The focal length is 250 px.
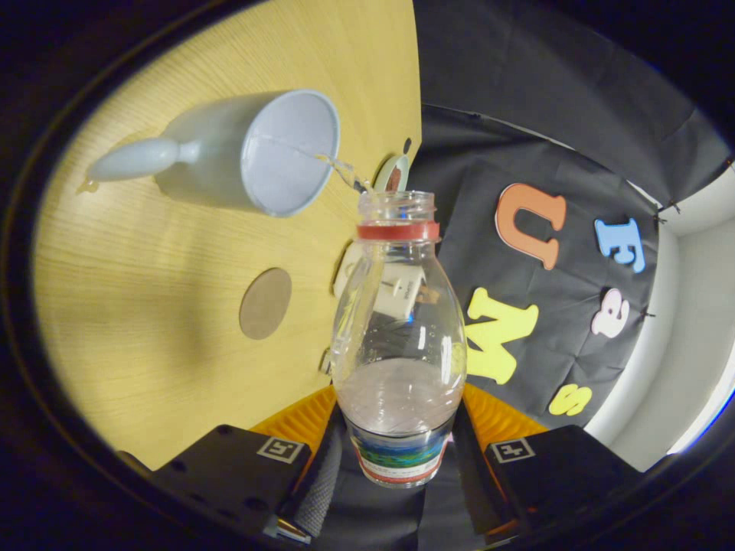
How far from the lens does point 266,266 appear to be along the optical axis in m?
0.31

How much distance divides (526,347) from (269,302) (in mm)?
892

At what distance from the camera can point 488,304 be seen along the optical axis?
2.564 ft

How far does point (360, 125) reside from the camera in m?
0.37

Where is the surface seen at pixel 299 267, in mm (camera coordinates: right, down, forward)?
(-108, -15, 389)

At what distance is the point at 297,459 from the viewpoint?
6.1 cm

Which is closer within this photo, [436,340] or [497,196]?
[436,340]

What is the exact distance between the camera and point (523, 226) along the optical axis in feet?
2.58

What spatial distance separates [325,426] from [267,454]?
36 mm

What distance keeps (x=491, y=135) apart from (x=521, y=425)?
1.14 meters

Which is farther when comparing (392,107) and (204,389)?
(392,107)

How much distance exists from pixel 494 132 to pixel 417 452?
3.879 feet

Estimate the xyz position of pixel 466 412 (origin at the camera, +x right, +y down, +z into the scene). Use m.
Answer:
(0.044, 0.073, 0.094)

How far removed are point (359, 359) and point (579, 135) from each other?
124.5 cm

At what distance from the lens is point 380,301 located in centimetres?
9.2

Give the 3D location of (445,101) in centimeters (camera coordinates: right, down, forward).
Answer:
(28.3, -83.1, 75.1)

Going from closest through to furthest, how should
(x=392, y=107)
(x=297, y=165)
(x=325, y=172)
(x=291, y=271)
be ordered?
(x=297, y=165) → (x=325, y=172) → (x=291, y=271) → (x=392, y=107)

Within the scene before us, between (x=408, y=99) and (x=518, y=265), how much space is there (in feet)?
2.38

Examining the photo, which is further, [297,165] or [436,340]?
[297,165]

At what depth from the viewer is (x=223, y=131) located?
0.09m

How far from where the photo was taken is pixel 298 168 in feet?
0.49

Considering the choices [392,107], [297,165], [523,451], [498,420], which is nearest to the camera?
[523,451]

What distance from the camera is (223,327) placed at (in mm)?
247
